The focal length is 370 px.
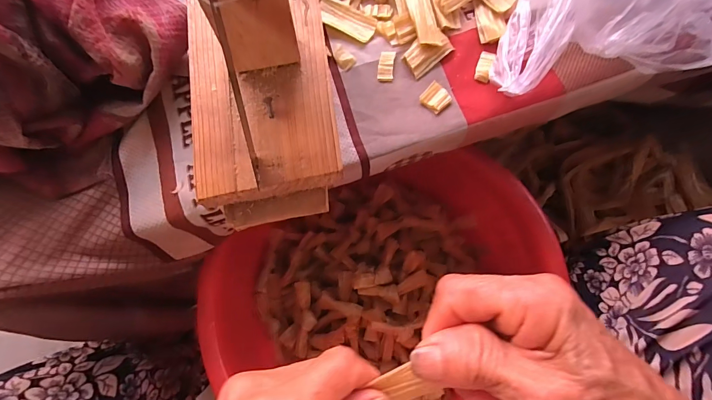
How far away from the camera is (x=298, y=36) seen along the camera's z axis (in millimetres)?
242

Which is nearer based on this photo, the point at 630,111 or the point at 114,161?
the point at 114,161

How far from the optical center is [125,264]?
0.261 meters

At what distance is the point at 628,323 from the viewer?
0.252 meters

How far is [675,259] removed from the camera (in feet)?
0.823

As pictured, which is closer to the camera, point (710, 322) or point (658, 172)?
point (710, 322)

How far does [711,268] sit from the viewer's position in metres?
0.232

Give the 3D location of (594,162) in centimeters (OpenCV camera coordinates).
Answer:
(38.2, -5.9, 59.3)

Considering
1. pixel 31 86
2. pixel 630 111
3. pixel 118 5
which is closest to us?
pixel 31 86

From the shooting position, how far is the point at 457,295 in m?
0.162

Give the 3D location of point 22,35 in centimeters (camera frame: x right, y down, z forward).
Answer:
(-18.7, -9.2, 20.7)

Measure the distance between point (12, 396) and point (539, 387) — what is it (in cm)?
31.7

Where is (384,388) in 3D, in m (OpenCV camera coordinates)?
(0.013, 0.087, 0.172)

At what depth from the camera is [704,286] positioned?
0.230m

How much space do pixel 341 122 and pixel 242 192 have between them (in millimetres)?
92

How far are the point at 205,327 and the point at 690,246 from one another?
0.367 metres

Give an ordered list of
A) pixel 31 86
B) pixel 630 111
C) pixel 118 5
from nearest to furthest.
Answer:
1. pixel 31 86
2. pixel 118 5
3. pixel 630 111

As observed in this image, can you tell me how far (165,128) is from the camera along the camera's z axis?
0.887ft

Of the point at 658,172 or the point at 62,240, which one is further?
the point at 658,172

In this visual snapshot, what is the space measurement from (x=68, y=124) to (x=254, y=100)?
0.426 ft

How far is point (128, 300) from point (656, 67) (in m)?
0.483

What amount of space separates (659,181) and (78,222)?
76.0 centimetres

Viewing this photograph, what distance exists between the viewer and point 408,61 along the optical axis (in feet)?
0.908
